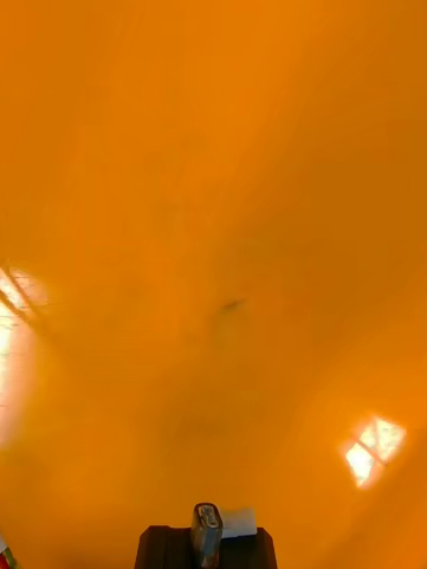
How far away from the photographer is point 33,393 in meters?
0.16

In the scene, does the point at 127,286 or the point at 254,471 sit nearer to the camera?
the point at 127,286

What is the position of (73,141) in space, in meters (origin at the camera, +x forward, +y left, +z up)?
(0.134, 0.040, 0.040)

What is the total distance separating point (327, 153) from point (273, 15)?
0.04m

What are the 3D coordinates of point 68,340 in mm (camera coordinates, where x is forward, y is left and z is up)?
(151, 48, -18)

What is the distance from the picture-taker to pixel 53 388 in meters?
0.16

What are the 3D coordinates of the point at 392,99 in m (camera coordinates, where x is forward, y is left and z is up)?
(0.132, -0.049, 0.051)

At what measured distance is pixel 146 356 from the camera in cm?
15.4

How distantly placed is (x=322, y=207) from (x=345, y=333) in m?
0.04

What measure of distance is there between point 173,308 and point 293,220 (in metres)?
0.05

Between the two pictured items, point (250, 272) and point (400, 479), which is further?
point (400, 479)

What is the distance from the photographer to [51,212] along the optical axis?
14.0 centimetres

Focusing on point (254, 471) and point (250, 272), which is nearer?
point (250, 272)

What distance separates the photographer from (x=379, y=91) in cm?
13.2

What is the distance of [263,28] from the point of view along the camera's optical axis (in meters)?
0.13

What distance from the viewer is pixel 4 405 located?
158 millimetres

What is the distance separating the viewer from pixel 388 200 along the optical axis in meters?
0.14

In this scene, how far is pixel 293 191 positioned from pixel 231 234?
2.2cm

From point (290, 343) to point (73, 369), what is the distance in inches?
2.86

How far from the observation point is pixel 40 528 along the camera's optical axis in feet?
0.57

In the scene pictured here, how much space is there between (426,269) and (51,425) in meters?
0.14
